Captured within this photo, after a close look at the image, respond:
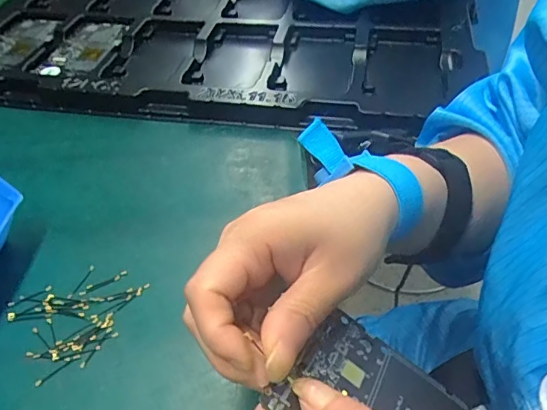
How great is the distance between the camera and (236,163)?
392 millimetres

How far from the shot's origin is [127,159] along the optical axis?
0.400 m

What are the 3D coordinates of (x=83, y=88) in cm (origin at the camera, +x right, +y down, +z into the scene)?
(-18.1, -11.1, 45.3)

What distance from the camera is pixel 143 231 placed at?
1.136 ft

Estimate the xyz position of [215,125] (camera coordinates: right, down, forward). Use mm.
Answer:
(-52, -71, 428)

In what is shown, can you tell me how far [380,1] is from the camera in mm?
521

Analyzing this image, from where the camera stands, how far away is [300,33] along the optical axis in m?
0.525

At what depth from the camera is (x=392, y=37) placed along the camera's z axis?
0.517 metres

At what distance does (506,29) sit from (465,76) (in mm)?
396

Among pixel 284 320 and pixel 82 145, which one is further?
pixel 82 145

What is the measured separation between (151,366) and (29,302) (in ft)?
0.321

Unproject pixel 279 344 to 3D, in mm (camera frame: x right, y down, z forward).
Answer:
(2, 53, 181)

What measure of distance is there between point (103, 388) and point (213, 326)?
0.122 metres

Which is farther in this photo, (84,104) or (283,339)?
(84,104)

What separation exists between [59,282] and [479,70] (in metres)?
0.398

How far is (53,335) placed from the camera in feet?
0.935

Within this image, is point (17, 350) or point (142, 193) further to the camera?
point (142, 193)

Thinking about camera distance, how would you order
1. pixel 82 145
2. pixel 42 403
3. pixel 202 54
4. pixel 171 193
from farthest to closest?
pixel 202 54 → pixel 82 145 → pixel 171 193 → pixel 42 403

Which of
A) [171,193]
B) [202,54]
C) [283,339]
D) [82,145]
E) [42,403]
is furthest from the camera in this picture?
[202,54]

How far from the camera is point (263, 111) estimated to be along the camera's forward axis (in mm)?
418

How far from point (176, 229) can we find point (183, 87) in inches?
6.16

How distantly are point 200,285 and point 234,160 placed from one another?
221mm

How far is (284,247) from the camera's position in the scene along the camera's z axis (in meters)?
0.194
